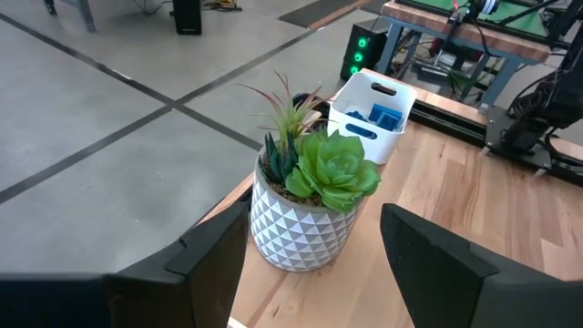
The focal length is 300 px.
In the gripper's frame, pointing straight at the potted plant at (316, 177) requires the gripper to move down.
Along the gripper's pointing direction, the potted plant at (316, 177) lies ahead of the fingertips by 17 centimeters.
